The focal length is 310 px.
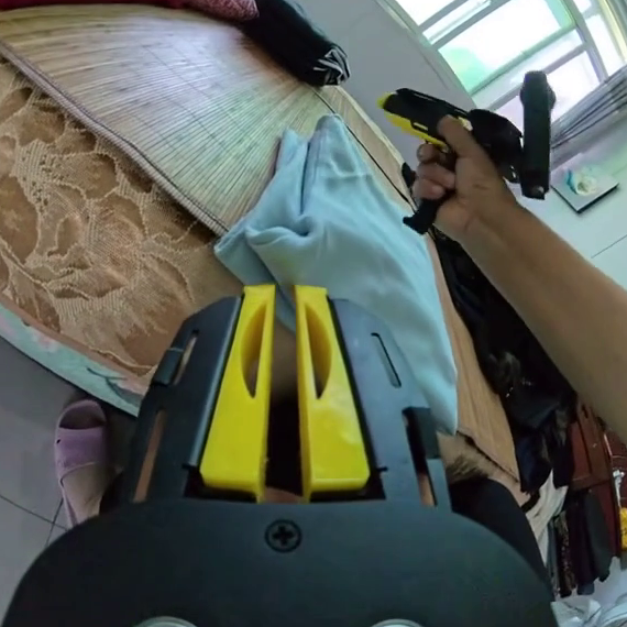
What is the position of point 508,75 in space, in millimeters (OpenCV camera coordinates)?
(2667, -3043, 2857)

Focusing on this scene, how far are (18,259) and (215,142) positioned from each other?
334mm

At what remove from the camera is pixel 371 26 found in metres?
2.596

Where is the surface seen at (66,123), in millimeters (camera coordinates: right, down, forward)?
(-279, -215, 237)

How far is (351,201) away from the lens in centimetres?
53.2

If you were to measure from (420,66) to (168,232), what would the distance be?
4.116 meters

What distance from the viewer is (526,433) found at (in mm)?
1268

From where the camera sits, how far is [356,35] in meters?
2.678

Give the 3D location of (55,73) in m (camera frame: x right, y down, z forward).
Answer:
(-0.307, -0.290, 0.215)

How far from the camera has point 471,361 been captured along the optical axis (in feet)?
3.685

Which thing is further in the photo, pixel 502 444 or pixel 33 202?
pixel 502 444

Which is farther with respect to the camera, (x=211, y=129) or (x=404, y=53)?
(x=404, y=53)

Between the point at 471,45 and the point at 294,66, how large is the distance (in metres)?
3.512

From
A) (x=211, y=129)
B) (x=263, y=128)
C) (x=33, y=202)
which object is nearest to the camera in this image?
(x=33, y=202)

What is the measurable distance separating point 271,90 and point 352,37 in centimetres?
320.5

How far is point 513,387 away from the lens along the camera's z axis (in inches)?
53.74

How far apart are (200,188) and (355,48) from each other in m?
3.861

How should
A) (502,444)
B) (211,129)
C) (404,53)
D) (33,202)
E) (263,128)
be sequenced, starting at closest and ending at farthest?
1. (33,202)
2. (211,129)
3. (263,128)
4. (502,444)
5. (404,53)

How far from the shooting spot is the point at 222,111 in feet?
1.597

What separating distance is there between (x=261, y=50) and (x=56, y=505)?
1843 millimetres

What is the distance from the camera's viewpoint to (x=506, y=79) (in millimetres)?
2910

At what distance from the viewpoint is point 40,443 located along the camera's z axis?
2.201 ft

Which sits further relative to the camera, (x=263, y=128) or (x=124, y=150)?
(x=263, y=128)
